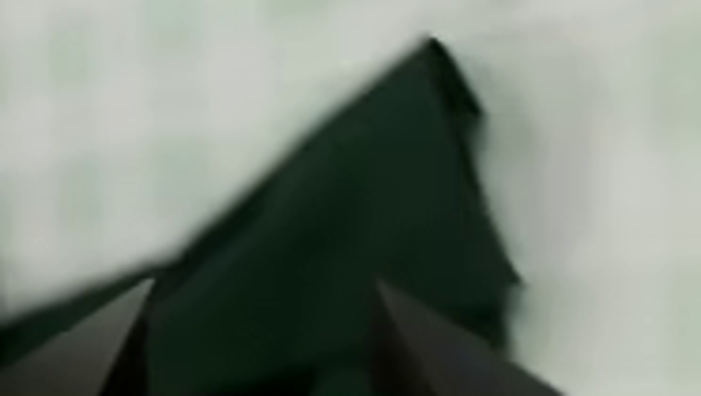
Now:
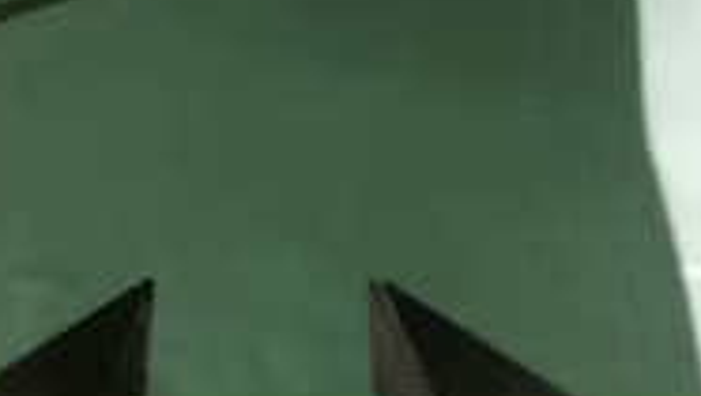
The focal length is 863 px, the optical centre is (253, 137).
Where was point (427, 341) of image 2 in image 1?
on the gripper
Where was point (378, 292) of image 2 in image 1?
on the gripper
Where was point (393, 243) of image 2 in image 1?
out of view
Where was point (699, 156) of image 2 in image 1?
out of view
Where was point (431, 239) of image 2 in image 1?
out of view
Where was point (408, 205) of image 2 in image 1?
out of view
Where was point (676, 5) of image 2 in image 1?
out of view
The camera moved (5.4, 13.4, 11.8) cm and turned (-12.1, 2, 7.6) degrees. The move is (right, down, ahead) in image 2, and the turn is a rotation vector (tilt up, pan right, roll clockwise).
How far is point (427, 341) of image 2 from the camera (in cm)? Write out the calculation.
Match in image 1: it moves with the camera, so can't triangulate
Estimated depth ≈ 15.8 cm
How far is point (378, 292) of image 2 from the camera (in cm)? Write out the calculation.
Match in image 1: it moves with the camera, so can't triangulate
Estimated depth ≈ 18.8 cm
